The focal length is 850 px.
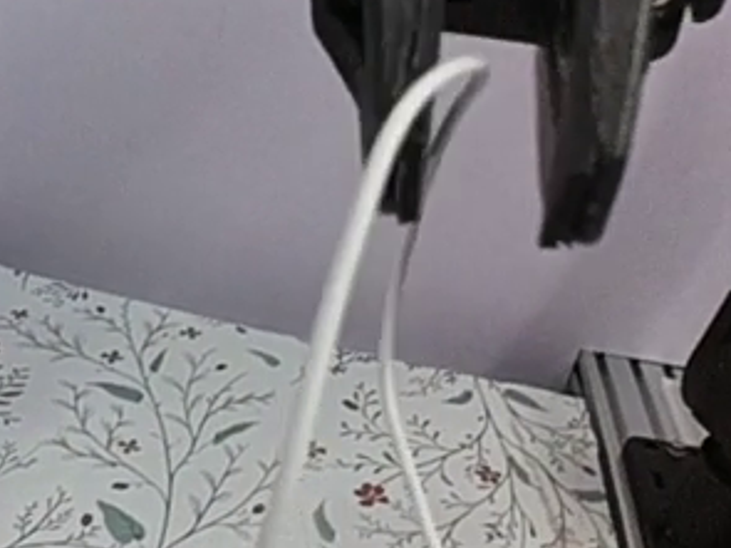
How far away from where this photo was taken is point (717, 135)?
1.873 ft

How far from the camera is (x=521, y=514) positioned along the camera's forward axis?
1.505ft

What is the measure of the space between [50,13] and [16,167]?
12.6 centimetres

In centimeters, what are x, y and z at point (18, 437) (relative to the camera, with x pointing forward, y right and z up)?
(42.0, -18.2, -9.1)

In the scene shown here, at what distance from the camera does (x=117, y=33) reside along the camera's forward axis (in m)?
0.56

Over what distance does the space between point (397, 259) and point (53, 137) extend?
0.886ft

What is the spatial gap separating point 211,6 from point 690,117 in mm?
344

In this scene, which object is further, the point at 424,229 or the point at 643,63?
the point at 424,229

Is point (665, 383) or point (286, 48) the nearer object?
point (286, 48)

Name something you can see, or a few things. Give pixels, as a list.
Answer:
- white cable (303,425)

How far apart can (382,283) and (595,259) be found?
0.525 feet

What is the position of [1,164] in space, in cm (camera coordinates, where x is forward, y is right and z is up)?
(60.6, -28.0, 8.2)

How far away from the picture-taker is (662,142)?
576 millimetres

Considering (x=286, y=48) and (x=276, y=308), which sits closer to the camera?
(x=286, y=48)

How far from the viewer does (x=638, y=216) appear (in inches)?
23.66

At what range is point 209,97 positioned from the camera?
0.57 meters

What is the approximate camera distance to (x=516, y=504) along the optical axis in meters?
0.46

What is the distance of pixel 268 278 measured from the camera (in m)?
0.62
